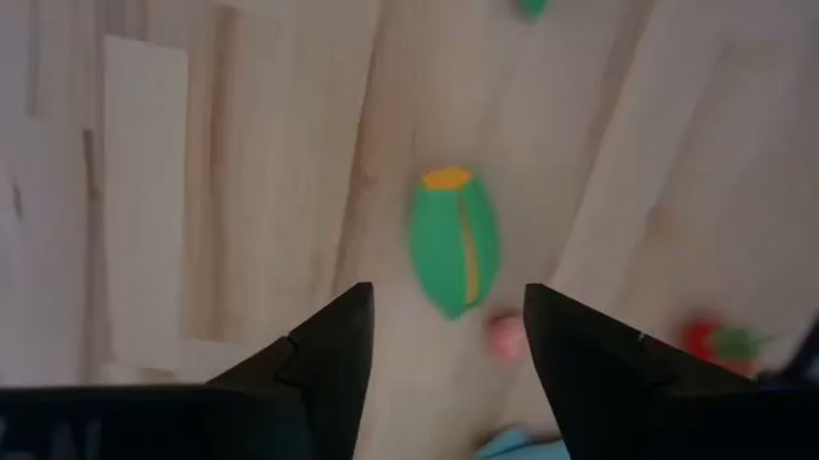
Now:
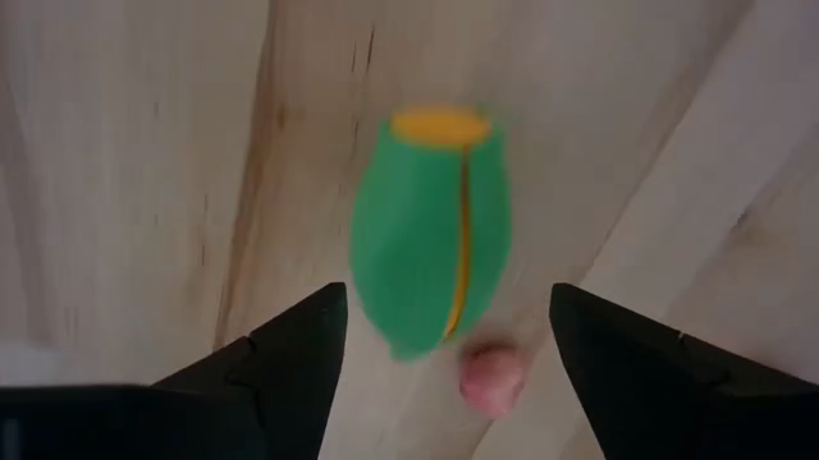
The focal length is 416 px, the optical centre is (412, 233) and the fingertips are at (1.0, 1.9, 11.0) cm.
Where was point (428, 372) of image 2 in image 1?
[466, 329]
